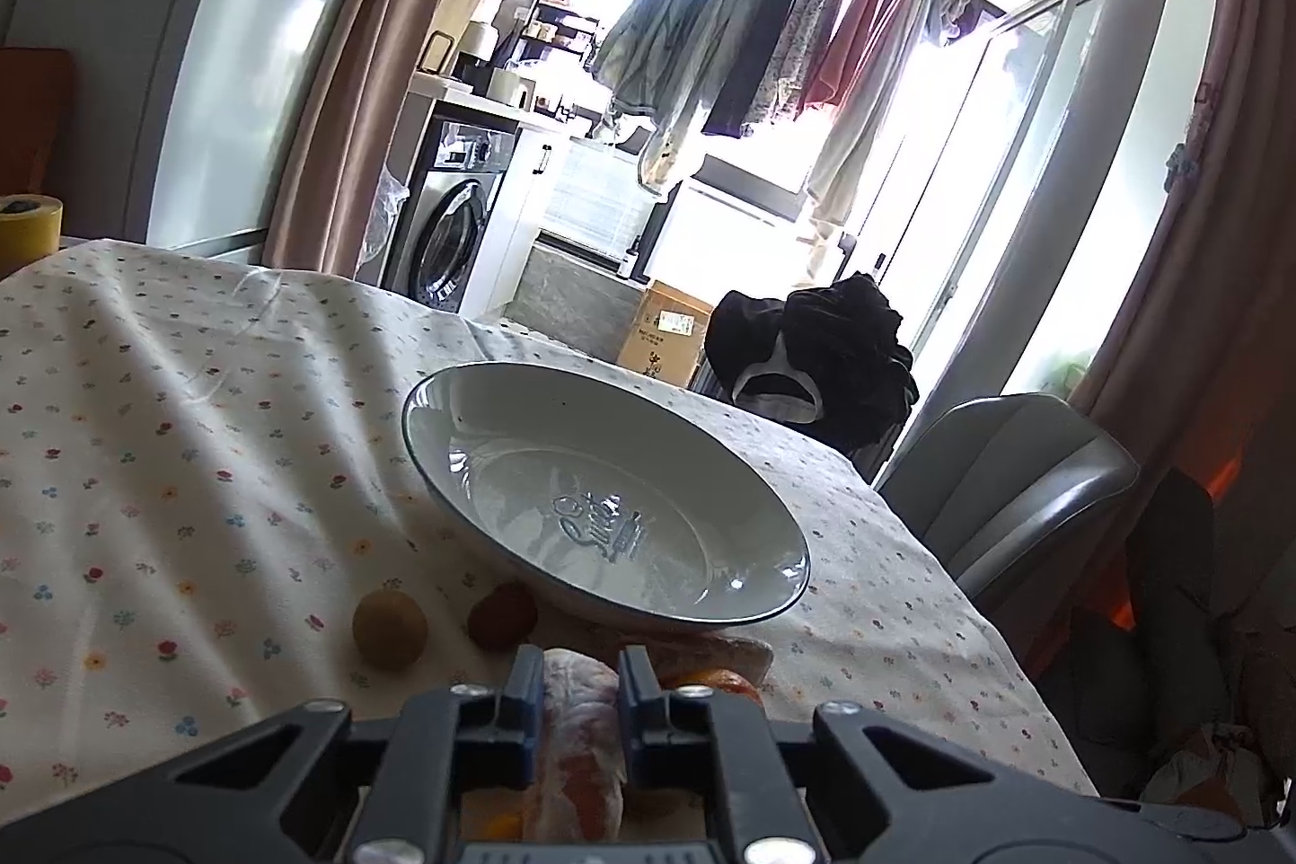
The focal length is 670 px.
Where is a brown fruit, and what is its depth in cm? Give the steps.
Position in the image: (391, 626)
Edges: (390, 588), (390, 669)
Apparent size = 669 - 588 = 81 px
Actual size ≈ 2.7 cm
Depth = focal length · actual size / apparent size = 670 · 2.7 / 81 = 22.3 cm
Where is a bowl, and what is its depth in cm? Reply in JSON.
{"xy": [620, 508], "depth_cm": 34.7}
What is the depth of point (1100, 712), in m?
1.01
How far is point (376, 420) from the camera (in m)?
0.33
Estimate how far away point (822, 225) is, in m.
1.90
